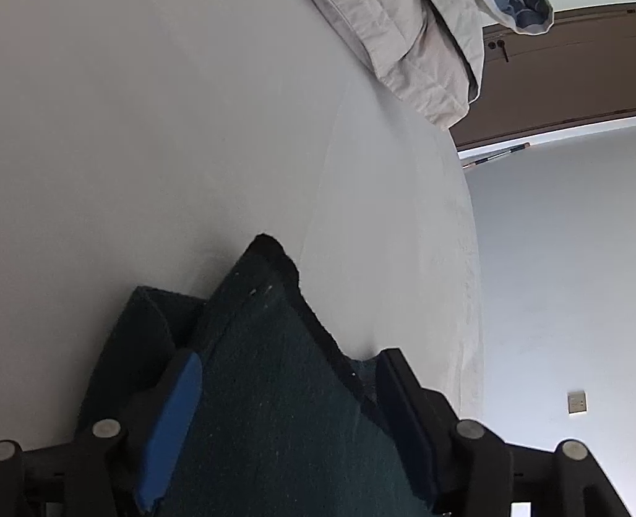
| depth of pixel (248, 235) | 20.4 cm |
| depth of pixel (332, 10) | 37.9 cm |
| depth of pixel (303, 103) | 29.2 cm |
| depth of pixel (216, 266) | 17.8 cm |
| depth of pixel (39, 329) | 9.7 cm |
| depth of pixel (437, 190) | 76.4 cm |
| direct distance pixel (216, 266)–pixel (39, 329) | 9.3 cm |
